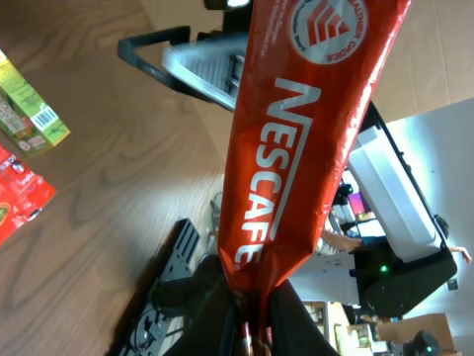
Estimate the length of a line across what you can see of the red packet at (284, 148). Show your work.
Physical size ≈ 2.8 cm
Opposite edges: (232, 128), (342, 170)
Size in the image = √((342 − 232)² + (170 − 128)²) = 118 px
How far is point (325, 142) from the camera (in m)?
0.074
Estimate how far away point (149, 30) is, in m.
0.837
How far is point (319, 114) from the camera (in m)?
0.073
